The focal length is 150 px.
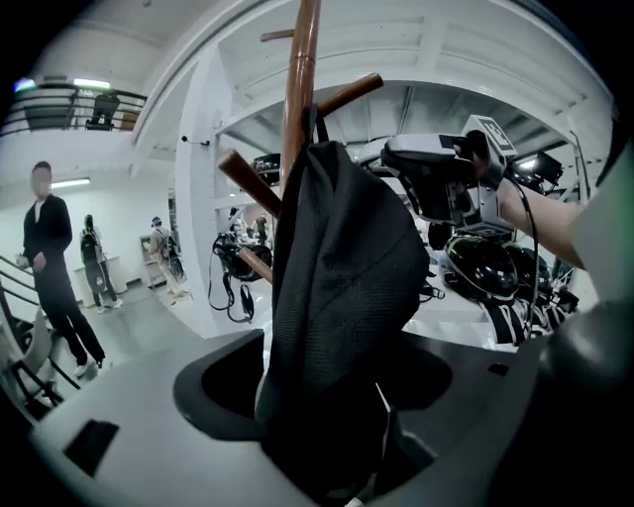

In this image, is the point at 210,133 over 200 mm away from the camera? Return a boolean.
True
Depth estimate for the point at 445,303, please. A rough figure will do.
I'd estimate 450 mm.
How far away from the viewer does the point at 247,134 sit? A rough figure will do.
I'd say 698 mm.
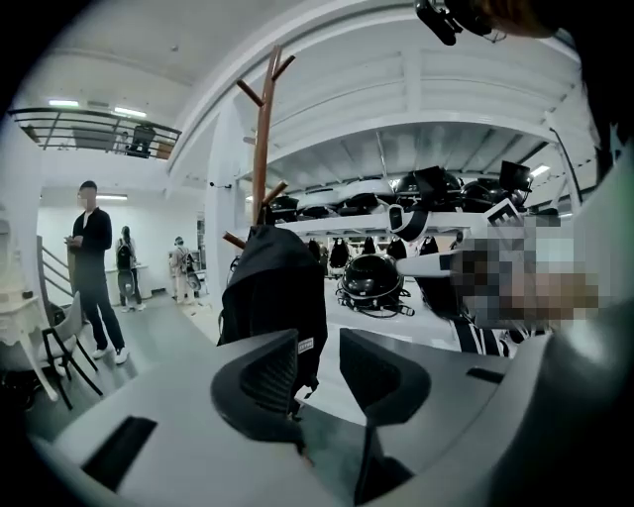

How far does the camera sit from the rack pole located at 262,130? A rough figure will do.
Maybe 298 mm.
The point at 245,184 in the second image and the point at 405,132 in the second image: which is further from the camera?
The point at 245,184 in the second image, I'd say.
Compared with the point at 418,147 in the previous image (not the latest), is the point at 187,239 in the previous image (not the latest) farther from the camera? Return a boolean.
True
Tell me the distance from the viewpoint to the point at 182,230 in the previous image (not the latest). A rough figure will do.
About 674 mm.
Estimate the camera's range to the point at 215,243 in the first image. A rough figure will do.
Maybe 634 mm.
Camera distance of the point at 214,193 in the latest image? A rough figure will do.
The depth is 898 mm.
